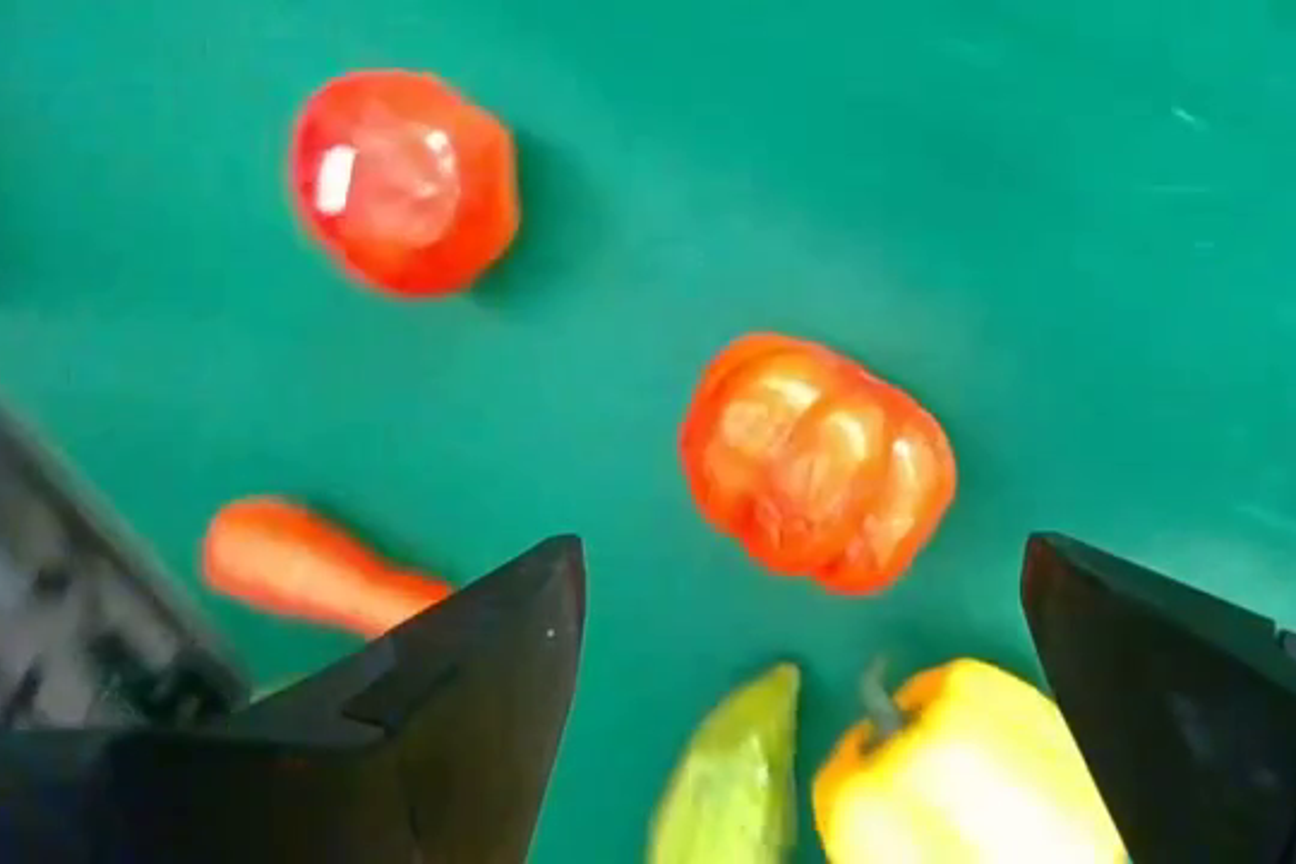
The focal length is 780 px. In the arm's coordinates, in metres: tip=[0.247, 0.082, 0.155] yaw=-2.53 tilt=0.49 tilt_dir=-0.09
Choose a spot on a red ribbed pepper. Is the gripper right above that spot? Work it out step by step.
Red ribbed pepper: at (817, 462)
Where the gripper would land: (927, 484)
Gap right in the picture ~ -0.026 m
Gap up in the picture ~ 0.007 m
Picture right, in the arm's axes = (cos(yaw), sin(yaw)) = (cos(-2.53), sin(-2.53)) = (-0.819, -0.574)
Picture up, in the arm's axes = (-sin(yaw), cos(yaw)) = (0.574, -0.819)
Move = gap right * picture right + gap up * picture up = -0.026 * (-0.819, -0.574) + 0.007 * (0.574, -0.819) = (0.025, 0.009) m
New position = tip + move = (0.247, 0.082) + (0.025, 0.009) = (0.272, 0.091) m
Length of the move = sqrt(0.025**2 + 0.009**2) = 0.027 m
Lined up (within 0.02 m)? 0.027 >= 0.02, so no
